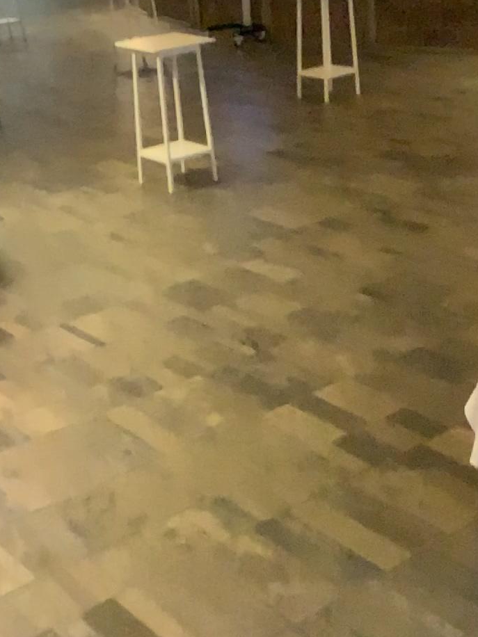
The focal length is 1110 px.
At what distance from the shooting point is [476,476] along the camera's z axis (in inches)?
178

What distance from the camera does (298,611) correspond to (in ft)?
13.2

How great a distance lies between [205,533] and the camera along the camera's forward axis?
4.54 m

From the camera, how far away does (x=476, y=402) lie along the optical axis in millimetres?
4378

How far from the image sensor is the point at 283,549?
439 cm

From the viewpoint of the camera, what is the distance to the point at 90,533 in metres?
4.60

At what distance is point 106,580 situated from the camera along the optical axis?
4295 millimetres
